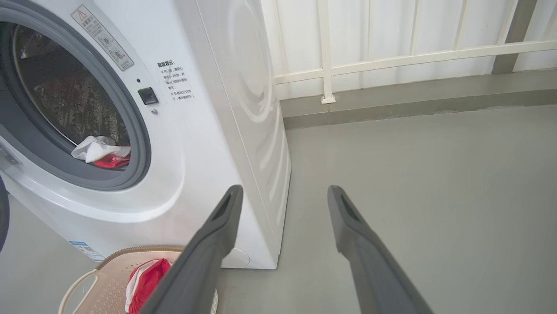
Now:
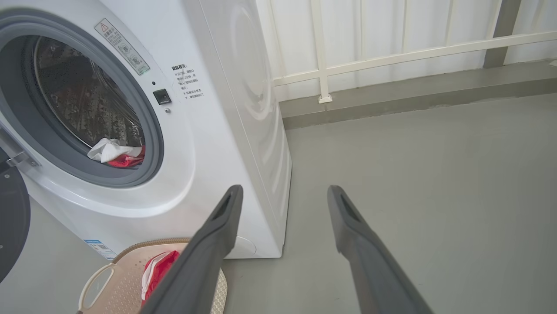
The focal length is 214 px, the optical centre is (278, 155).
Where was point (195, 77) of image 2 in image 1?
[183, 76]
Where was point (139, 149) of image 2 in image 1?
[128, 149]
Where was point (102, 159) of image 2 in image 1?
[87, 159]
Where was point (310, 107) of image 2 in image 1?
[312, 108]
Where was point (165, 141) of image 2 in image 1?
[152, 143]
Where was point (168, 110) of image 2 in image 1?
[154, 111]
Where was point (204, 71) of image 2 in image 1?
[194, 70]
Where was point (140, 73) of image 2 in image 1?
[123, 69]
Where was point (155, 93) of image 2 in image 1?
[140, 92]
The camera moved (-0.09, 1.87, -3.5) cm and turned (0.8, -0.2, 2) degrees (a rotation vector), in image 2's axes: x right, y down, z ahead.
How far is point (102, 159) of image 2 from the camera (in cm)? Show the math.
Match in image 1: (87, 159)
Lens distortion: too large to triangulate
Estimated depth ≈ 47.5 cm
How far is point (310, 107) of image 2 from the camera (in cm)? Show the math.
Match in image 1: (312, 108)
Lens distortion: small
Corrected for the turn = (312, 108) rotated by (-0.8, 0.2, -2) degrees = (311, 110)
Shift in y = 110 - 107 = 3 px, too small to triangulate
Estimated depth ≈ 107.6 cm
